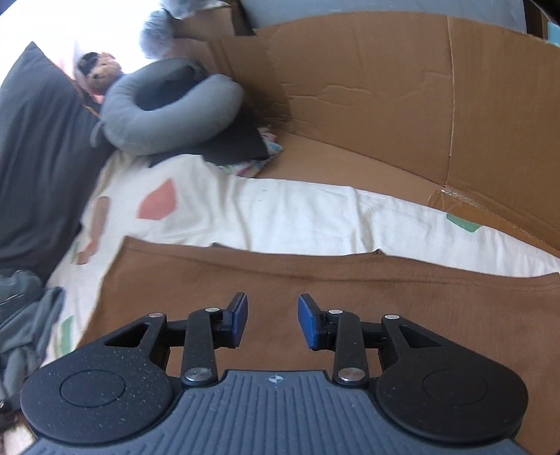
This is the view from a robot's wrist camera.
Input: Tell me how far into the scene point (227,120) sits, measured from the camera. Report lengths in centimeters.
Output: About 37.8 centimeters.
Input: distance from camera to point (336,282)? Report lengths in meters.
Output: About 0.217 meters.
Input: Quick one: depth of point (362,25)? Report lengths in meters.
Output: About 0.213 meters.
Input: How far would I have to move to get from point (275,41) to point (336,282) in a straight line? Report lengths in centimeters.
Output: About 36.0 centimeters.
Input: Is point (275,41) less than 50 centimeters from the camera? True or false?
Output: True.
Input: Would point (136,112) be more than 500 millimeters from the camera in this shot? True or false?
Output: False.
